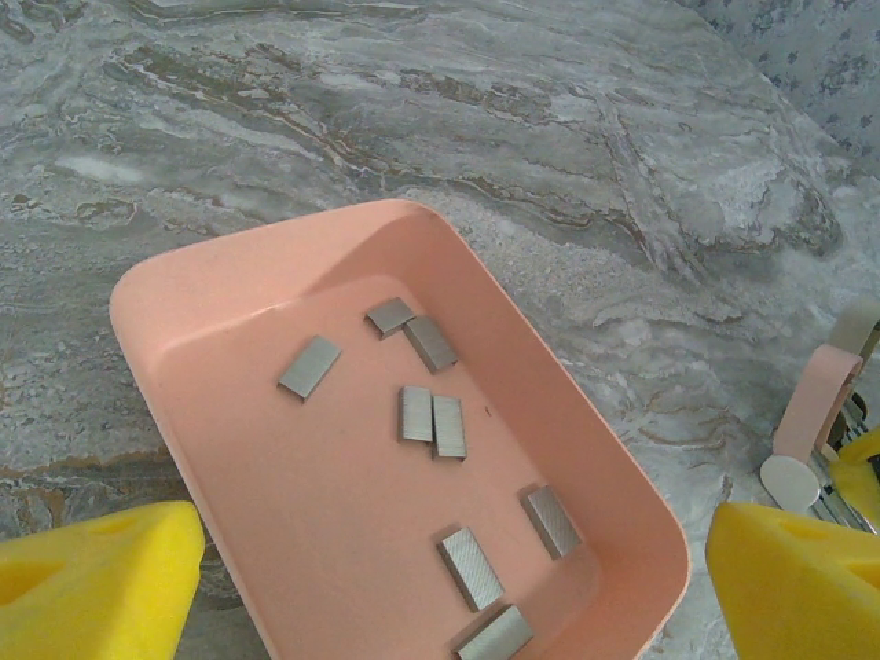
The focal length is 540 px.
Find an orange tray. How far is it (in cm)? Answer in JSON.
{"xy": [327, 514], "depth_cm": 18.9}
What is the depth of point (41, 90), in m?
0.250
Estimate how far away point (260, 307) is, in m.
0.221
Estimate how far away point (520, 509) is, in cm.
21.5
